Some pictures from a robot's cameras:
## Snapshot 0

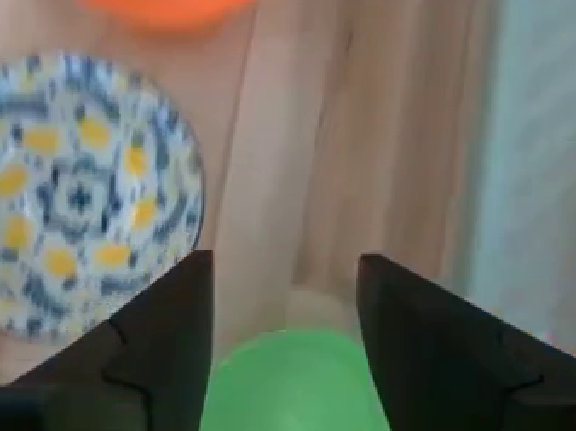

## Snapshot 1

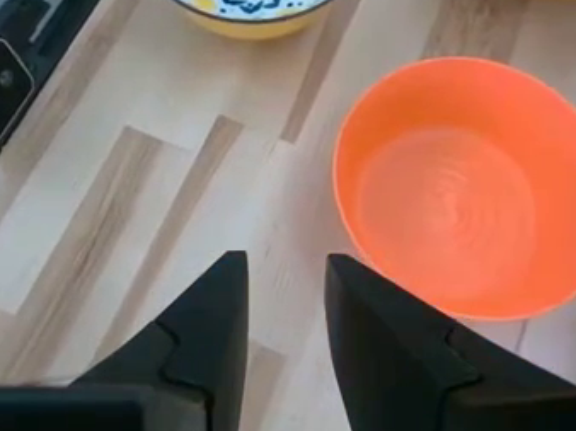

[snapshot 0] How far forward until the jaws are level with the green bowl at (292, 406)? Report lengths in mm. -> 127 mm.
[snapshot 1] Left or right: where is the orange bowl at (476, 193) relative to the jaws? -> Right.
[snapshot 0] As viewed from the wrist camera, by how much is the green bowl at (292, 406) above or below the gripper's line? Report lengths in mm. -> 152 mm down.
